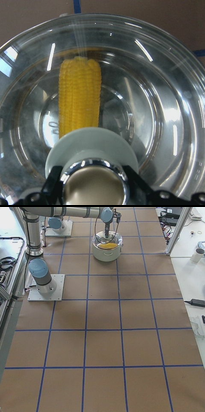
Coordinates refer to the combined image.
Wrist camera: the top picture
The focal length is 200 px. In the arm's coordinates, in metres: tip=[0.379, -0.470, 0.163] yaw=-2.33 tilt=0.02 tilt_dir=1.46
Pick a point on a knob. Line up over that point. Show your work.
Knob: pixel (93, 184)
Spot straight below the gripper: (91, 175)
Gap right in the image ≈ -0.001 m
Gap up in the image ≈ 0.008 m (as if seen from straight overhead; perspective puts the point's pixel below the landing spot)
Image right, in the arm's axes = (cos(yaw), sin(yaw)) = (cos(-2.33), sin(-2.33)) = (-0.688, -0.725)
Image up, in the arm's axes = (-sin(yaw), cos(yaw)) = (0.725, -0.688)
Move = gap right * image right + gap up * image up = -0.001 * (-0.688, -0.725) + 0.008 * (0.725, -0.688) = (0.006, -0.005) m
Goal = tip + move = (0.379, -0.470) + (0.006, -0.005) = (0.385, -0.475) m
Distance to move = sqrt(0.006^2 + (-0.005)^2) = 0.008 m
Lined up before moving (within 0.02 m)? 0.008 < 0.02, so yes
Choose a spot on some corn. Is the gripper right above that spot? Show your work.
Corn: pixel (79, 98)
Spot straight below the gripper: (91, 175)
Gap right in the image ≈ -0.008 m
Gap up in the image ≈ 0.057 m
Image right, in the arm's axes = (cos(yaw), sin(yaw)) = (cos(-2.33), sin(-2.33)) = (-0.688, -0.725)
Image up, in the arm's axes = (-sin(yaw), cos(yaw)) = (0.725, -0.688)
Move = gap right * image right + gap up * image up = -0.008 * (-0.688, -0.725) + 0.057 * (0.725, -0.688) = (0.047, -0.033) m
Goal = tip + move = (0.379, -0.470) + (0.047, -0.033) = (0.426, -0.503) m
Distance to move = sqrt(0.047^2 + (-0.033)^2) = 0.057 m
Lined up (within 0.02 m)? 0.057 >= 0.02, so no
